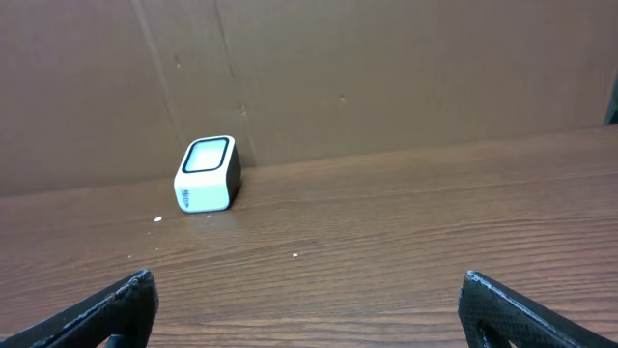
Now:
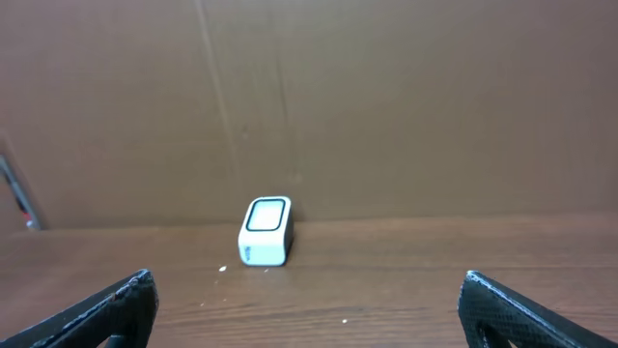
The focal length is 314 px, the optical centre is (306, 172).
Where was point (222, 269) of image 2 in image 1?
[157, 219]
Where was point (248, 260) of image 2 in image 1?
[187, 206]
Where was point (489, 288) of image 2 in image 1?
on the gripper
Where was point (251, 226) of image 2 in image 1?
[189, 168]
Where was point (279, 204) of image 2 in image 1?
[221, 143]
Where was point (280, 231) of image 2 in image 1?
[222, 169]
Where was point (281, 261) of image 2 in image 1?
[225, 204]
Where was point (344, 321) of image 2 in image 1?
[294, 255]
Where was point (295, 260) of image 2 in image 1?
[242, 203]
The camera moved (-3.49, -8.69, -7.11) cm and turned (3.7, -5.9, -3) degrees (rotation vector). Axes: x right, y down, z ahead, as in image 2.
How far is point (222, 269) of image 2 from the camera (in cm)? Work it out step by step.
Match in image 1: (157, 219)
Lens distortion: small
Without the rotation = (157, 219) rotated by (-3.7, 5.9, 3) degrees = (191, 231)
Parallax in y = 231 - 269 = -38 px
Pixels from centre = 231 - 172 = 59 px
Depth = (focal length × move down - pixels from centre × move ahead) / parallax = (314 × (-8.69) - 59 × (-7.11)) / (-38) = (-2728.66 - (-419.49)) / (-38) = -2309.17 / (-38) = 60.8 cm
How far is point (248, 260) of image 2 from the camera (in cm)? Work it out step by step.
Match in image 1: (187, 206)
Lens distortion: small
Without the rotation = (187, 206) rotated by (-3.7, 5.9, 3) degrees = (220, 220)
Parallax in y = 220 - 260 = -40 px
Pixels from centre = 220 - 172 = 48 px
Depth = (focal length × move down - pixels from centre × move ahead) / parallax = (314 × (-8.69) - 48 × (-7.11)) / (-40) = (-2728.66 - (-341.28)) / (-40) = -2387.38 / (-40) = 59.7 cm
